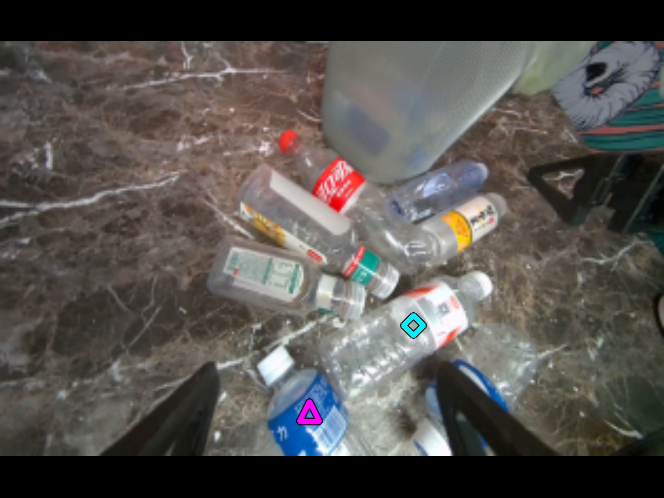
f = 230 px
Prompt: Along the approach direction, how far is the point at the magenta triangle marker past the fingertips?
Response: 5.3 centimetres

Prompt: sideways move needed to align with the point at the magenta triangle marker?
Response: Left: 1.2 centimetres

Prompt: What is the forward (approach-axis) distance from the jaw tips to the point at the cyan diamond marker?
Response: 11.5 centimetres

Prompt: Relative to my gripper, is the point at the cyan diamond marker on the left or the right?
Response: Right

